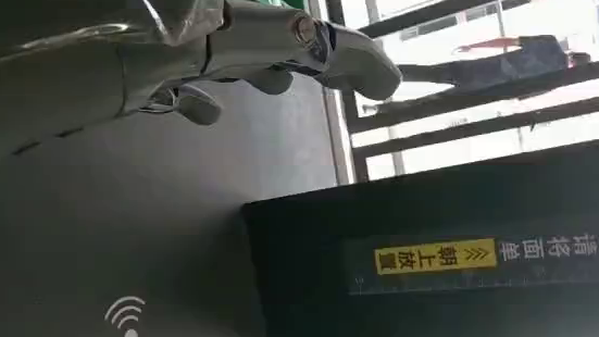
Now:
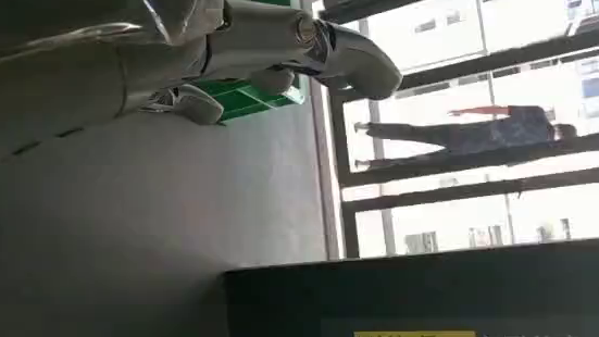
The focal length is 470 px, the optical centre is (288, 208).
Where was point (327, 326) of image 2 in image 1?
[347, 248]
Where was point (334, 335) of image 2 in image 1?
[354, 254]
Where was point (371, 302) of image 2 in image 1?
[389, 221]
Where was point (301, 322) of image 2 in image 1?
[322, 246]
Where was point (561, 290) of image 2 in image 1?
[576, 191]
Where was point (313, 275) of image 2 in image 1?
[331, 200]
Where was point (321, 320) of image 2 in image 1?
[341, 242]
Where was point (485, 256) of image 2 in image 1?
[500, 164]
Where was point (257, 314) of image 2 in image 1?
[278, 243]
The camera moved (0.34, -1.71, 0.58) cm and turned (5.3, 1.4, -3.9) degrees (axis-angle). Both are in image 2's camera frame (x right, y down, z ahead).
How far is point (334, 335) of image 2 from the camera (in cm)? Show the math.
Same point in image 1: (354, 254)
Lens distortion: small
With the camera's turn undone = (354, 254) rotated by (-5.3, -1.4, 3.9) degrees = (338, 302)
Shift in y = 302 − 335 = -33 px
Pixels from centre = 302 − 208 = 94 px
Depth = (focal length × move down − pixels from centre × move ahead) / shift = (470 × (-1.71) − 94 × 0.58) / (-33) = (-803.7 − 54.52) / (-33) = -858.22 / (-33) = 26.0 cm
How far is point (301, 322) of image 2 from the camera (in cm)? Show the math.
Same point in image 1: (322, 246)
Lens distortion: small
With the camera's turn undone = (322, 246) rotated by (-5.3, -1.4, 3.9) degrees = (307, 292)
Shift in y = 292 − 322 = -30 px
Pixels from centre = 292 − 208 = 84 px
Depth = (focal length × move down − pixels from centre × move ahead) / shift = (470 × (-1.71) − 84 × 0.58) / (-30) = (-803.7 − 48.72) / (-30) = -852.42 / (-30) = 28.4 cm
